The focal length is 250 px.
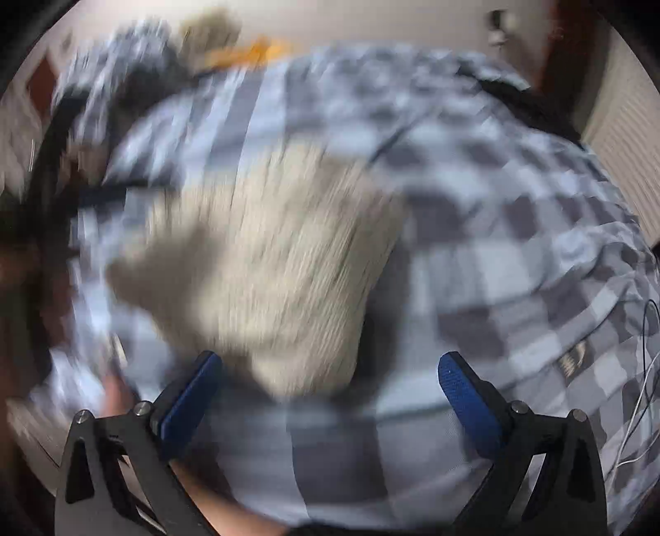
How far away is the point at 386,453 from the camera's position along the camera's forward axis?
176 mm

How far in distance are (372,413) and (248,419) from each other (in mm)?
107

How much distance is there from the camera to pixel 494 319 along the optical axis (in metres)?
0.217

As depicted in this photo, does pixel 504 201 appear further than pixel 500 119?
No

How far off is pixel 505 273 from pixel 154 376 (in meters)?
0.401

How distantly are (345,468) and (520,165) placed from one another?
486 mm

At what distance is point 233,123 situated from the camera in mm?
403

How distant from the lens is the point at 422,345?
0.707 feet

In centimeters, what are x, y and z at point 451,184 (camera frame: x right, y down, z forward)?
(15.6, -12.5, 28.6)

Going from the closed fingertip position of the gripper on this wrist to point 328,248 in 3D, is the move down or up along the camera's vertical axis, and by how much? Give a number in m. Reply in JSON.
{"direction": "up", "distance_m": 0.056}

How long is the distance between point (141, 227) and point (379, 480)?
1.429ft

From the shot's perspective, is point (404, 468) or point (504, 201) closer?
point (404, 468)

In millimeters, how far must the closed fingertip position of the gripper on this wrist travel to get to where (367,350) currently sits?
96

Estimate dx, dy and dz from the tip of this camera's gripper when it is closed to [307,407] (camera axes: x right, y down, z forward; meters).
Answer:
(-0.021, 0.069, 0.066)

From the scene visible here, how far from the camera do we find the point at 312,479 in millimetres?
167

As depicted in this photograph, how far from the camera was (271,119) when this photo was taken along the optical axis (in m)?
0.385

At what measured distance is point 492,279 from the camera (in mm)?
235

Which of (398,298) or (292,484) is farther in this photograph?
(398,298)

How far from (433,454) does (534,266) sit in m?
0.239

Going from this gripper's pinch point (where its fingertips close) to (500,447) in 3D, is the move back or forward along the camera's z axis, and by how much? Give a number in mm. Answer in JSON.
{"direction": "back", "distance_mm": 77}

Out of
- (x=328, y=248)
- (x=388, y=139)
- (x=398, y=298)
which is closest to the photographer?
(x=328, y=248)

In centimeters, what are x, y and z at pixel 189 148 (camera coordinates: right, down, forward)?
(-27.3, -25.8, 38.7)

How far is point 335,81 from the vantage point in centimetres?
46.0

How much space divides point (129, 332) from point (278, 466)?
0.755ft

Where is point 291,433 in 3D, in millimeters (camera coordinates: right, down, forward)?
(-33, 128, 184)

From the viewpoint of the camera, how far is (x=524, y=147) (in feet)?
1.074

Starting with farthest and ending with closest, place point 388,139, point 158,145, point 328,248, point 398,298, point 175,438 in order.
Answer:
point 158,145 > point 388,139 > point 398,298 > point 328,248 > point 175,438
